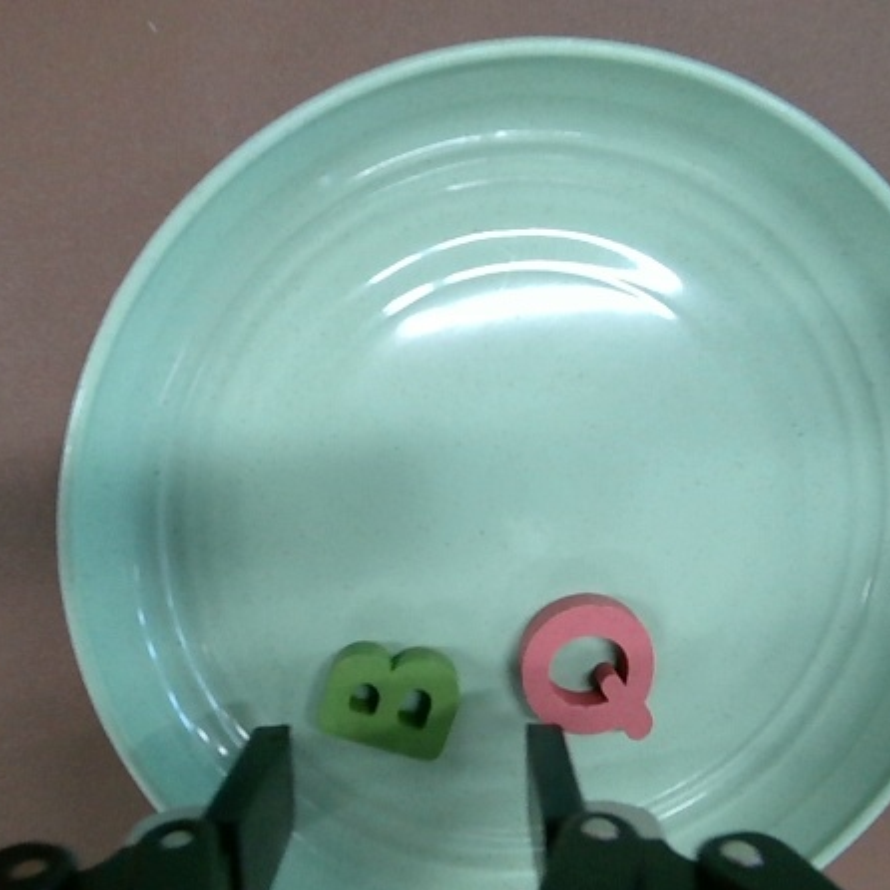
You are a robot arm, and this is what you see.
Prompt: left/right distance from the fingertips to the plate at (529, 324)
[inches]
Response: Around 1.1 inches to the right.

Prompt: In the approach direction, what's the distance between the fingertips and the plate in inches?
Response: 0.8 inches.

